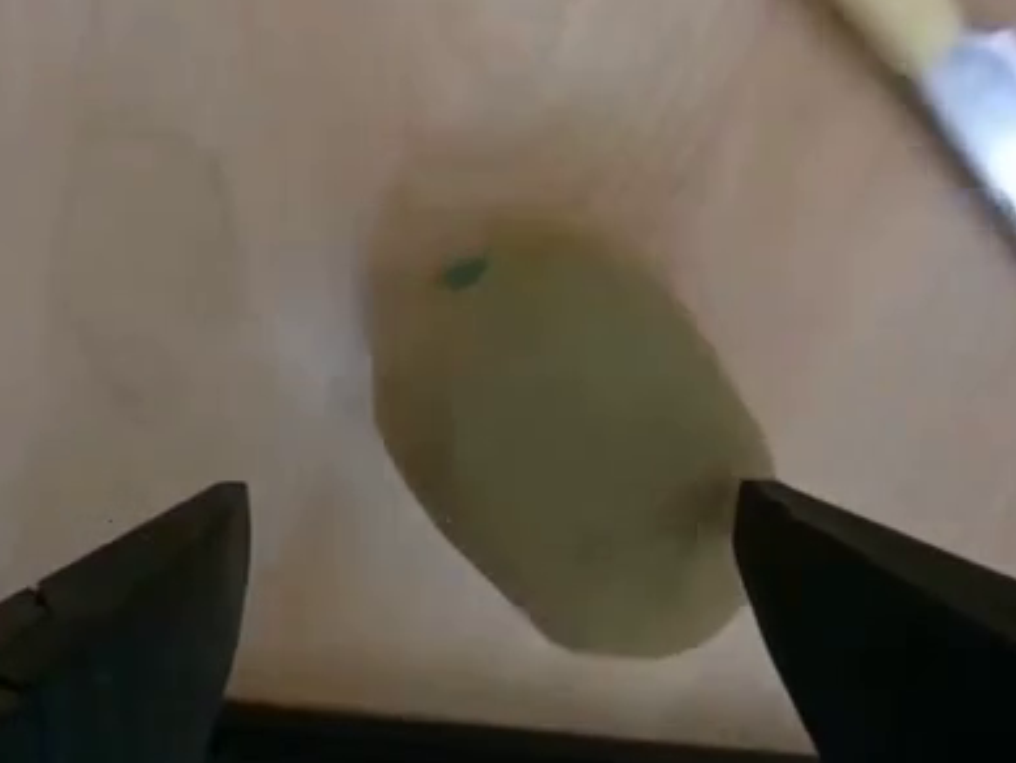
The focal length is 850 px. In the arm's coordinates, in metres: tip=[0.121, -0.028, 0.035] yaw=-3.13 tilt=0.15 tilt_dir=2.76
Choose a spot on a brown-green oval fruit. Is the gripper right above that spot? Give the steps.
Brown-green oval fruit: at (575, 429)
Where the gripper would land: (477, 483)
Gap right in the image ≈ 0.012 m
Gap up in the image ≈ 0.009 m
Image right, in the arm's axes = (cos(yaw), sin(yaw)) = (cos(-3.13), sin(-3.13)) = (-1.000, -0.012)
Image up, in the arm's axes = (-sin(yaw), cos(yaw)) = (0.012, -1.000)
Move = gap right × image right + gap up × image up = 0.012 × (-1.000, -0.012) + 0.009 × (0.012, -1.000) = (-0.012, -0.009) m
Goal = tip + move = (0.121, -0.028) + (-0.012, -0.009) = (0.109, -0.037) m
Distance to move = √((-0.012)² + (-0.009)²) = 0.015 m
Lined up (within 0.02 m)? 0.015 < 0.02, so yes
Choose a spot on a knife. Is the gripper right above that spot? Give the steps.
Knife: at (993, 90)
Where the gripper would land: (477, 483)
Gap right in the image ≈ 0.090 m
Gap up in the image ≈ 0.049 m
Image right, in the arm's axes = (cos(yaw), sin(yaw)) = (cos(-3.13), sin(-3.13)) = (-1.000, -0.012)
Image up, in the arm's axes = (-sin(yaw), cos(yaw)) = (0.012, -1.000)
Move = gap right × image right + gap up × image up = 0.090 × (-1.000, -0.012) + 0.049 × (0.012, -1.000) = (-0.089, -0.050) m
Goal = tip + move = (0.121, -0.028) + (-0.089, -0.050) = (0.032, -0.078) m
Distance to move = √((-0.089)² + (-0.050)²) = 0.102 m
Lined up (within 0.02 m)? 0.102 ≥ 0.02, so no
